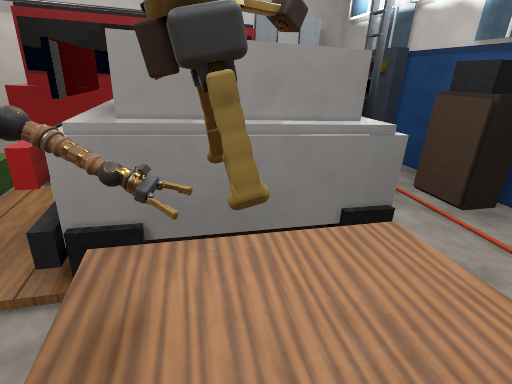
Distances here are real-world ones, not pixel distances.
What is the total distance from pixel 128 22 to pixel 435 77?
4.582 m

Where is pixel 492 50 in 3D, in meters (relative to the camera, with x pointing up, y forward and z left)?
(1.857, 3.873, -3.104)

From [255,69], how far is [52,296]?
6.376 ft

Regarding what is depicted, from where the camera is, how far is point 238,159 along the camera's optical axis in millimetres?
204

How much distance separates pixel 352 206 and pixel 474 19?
381.6 cm

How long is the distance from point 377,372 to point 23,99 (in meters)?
4.394

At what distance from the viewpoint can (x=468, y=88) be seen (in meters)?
3.507

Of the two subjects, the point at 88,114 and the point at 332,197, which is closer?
the point at 88,114

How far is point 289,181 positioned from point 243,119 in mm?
1915

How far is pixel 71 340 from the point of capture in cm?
64.6

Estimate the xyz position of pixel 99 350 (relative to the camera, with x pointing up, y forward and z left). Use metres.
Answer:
(-0.337, 0.627, 0.332)

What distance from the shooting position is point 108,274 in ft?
2.821

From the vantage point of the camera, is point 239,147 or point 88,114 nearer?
point 239,147

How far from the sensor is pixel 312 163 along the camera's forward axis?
209.6 centimetres

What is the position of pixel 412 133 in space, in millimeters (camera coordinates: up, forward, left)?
(1044, 5265, -2792)

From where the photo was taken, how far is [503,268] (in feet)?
8.158

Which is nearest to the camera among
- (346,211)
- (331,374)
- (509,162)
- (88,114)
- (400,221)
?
(331,374)

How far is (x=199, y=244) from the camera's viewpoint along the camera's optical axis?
103.4cm

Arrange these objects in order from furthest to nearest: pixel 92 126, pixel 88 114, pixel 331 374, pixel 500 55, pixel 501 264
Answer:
pixel 500 55 → pixel 501 264 → pixel 88 114 → pixel 92 126 → pixel 331 374

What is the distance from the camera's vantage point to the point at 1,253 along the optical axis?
87.27 inches

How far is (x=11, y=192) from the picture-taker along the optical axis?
3278mm

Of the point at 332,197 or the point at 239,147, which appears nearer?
the point at 239,147

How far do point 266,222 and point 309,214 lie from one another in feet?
1.124
